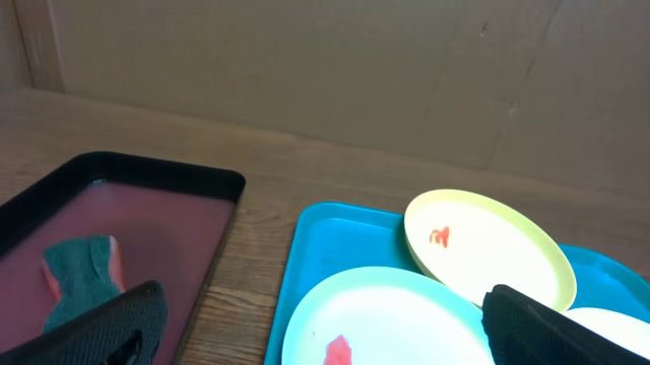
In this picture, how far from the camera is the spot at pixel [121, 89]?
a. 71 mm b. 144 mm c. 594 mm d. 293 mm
c
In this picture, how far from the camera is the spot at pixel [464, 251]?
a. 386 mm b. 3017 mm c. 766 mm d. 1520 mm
a
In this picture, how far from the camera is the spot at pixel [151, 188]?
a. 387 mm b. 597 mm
a
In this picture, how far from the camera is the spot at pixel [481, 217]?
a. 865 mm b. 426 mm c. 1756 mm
b
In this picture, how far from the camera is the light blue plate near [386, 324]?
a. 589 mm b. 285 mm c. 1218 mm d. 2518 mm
b
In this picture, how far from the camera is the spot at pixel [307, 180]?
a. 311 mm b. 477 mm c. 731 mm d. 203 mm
b
